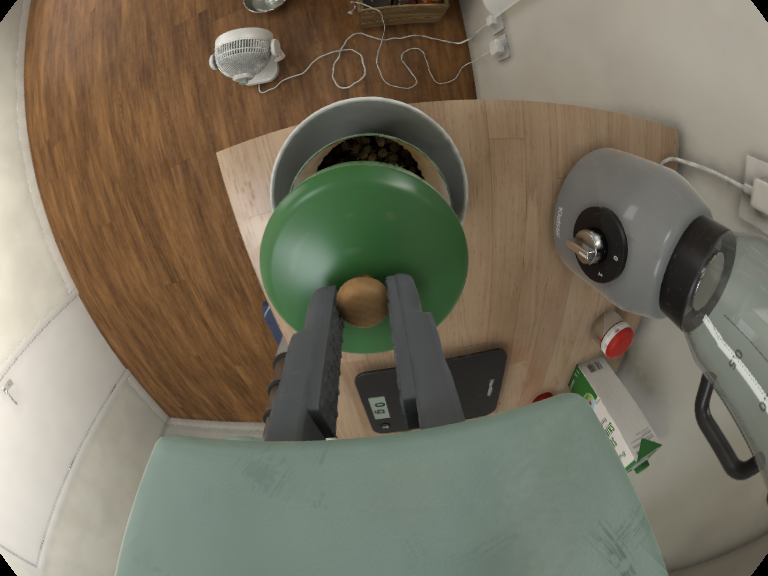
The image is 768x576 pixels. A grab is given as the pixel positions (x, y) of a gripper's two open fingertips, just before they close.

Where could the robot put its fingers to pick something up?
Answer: [[595, 351], [628, 315]]

